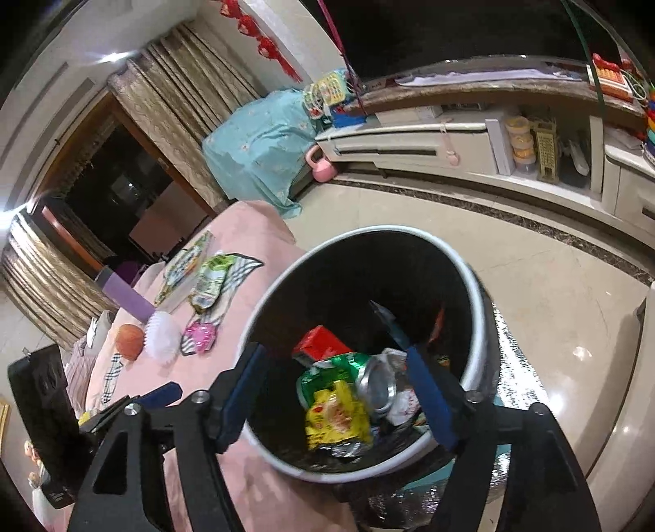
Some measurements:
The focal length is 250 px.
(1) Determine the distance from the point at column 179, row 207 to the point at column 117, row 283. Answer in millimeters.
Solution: approx. 3423 mm
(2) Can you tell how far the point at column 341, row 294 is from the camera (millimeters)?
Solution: approx. 260 mm
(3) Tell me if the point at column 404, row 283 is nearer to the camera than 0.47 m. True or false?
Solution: true
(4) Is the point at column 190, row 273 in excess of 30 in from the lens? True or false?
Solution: false
